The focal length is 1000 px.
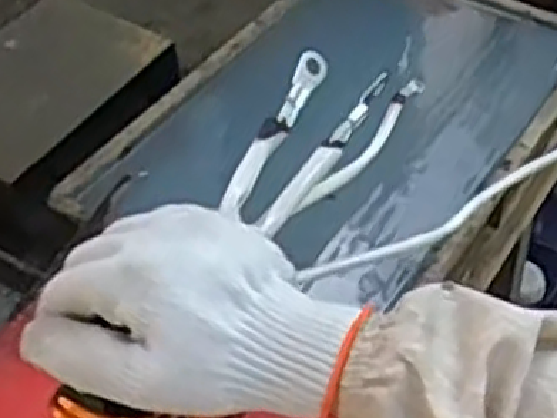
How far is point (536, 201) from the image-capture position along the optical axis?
865 millimetres

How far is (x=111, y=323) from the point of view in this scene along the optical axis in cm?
43.7

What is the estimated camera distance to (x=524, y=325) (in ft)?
1.344

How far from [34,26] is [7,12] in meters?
0.188

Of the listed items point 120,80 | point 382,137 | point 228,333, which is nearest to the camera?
point 228,333

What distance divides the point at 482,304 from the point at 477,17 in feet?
1.877

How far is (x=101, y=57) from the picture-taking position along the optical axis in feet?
2.950

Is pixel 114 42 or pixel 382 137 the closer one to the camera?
pixel 382 137

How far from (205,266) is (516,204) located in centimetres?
46.8

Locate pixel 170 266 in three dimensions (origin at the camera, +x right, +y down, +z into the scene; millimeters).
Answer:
(-46, 24, 433)

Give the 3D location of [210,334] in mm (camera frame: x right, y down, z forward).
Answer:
(-28, 52, 426)

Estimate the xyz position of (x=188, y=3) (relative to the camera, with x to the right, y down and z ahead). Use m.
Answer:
(-0.095, -0.219, 1.069)

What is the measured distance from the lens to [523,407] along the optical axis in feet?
1.338

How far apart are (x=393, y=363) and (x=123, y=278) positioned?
11.9cm

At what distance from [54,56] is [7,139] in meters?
0.109

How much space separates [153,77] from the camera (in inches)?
36.75

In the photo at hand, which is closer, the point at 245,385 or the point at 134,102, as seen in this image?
the point at 245,385

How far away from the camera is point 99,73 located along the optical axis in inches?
34.86

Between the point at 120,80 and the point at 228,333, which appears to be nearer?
the point at 228,333

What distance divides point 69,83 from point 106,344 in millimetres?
490

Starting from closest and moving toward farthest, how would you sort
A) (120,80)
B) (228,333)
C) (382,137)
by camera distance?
(228,333) < (382,137) < (120,80)

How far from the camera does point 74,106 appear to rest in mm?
859

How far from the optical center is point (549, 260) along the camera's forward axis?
54.84 inches
